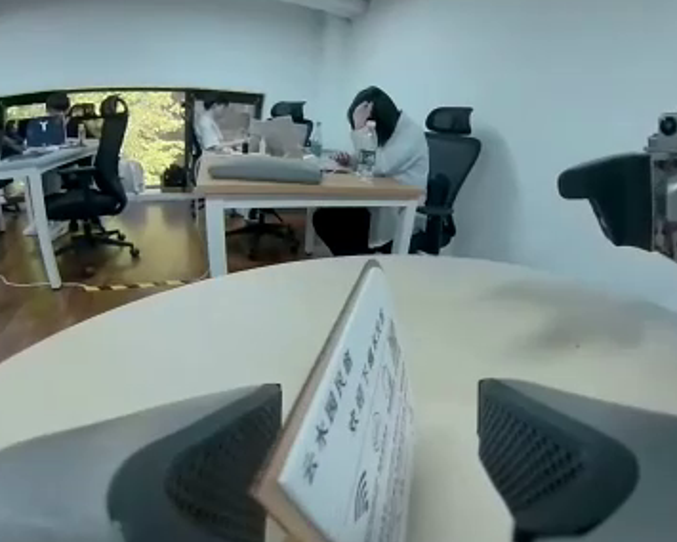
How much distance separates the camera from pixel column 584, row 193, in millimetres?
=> 181 mm
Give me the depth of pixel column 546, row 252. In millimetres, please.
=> 1232 mm
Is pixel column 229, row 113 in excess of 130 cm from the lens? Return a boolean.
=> True
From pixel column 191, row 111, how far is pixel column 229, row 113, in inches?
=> 17.8 in
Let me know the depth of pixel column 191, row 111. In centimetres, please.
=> 295.2 cm
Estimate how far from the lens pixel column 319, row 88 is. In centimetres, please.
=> 316.2 cm
